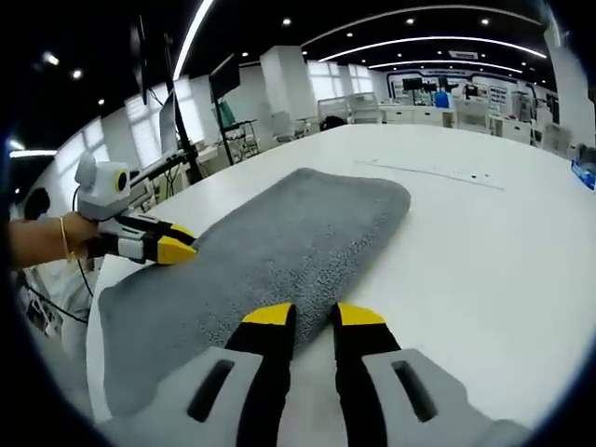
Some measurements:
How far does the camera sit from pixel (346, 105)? Approximately 248.6 cm
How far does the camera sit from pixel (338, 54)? Approximately 426.2 cm
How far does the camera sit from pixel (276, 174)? Approximately 42.6 cm
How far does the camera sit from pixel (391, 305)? Approximately 11.7 cm
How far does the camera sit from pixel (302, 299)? Approximately 11.9 cm
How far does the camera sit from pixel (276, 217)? Approximately 21.0 cm
